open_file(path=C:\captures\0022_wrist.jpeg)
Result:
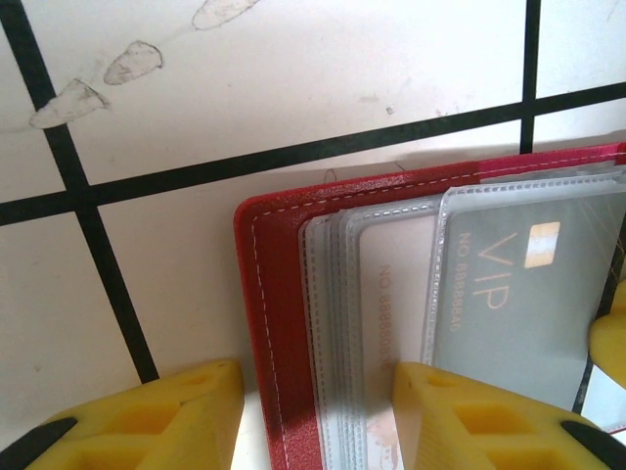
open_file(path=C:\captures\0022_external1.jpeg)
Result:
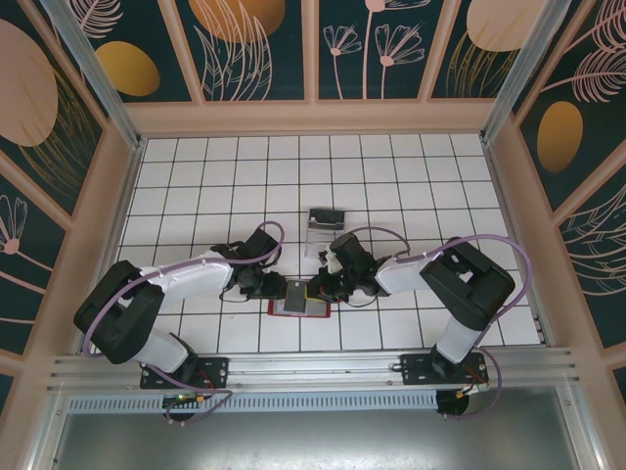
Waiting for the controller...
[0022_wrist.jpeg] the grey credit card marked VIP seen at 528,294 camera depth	10cm
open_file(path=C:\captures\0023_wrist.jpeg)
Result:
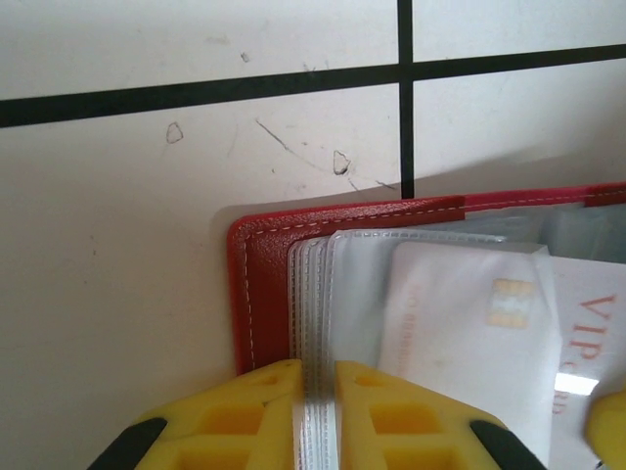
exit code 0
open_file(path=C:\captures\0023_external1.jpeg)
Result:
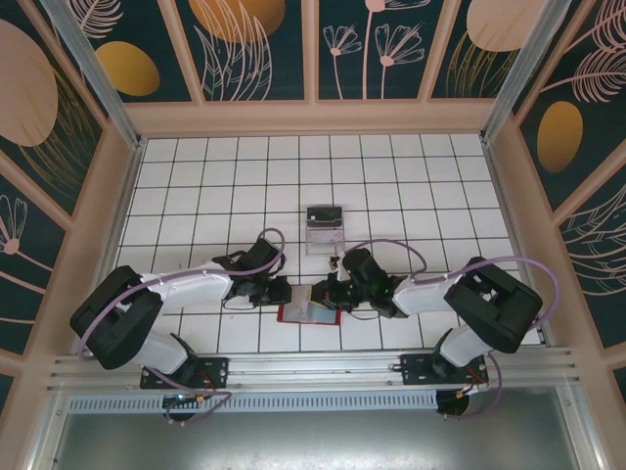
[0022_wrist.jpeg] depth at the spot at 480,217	8cm
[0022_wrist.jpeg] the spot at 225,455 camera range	8cm
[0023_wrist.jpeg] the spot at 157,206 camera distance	7cm
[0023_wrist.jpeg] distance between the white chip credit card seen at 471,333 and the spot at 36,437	9cm
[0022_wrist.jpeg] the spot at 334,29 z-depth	7cm
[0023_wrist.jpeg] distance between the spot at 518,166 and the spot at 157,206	10cm
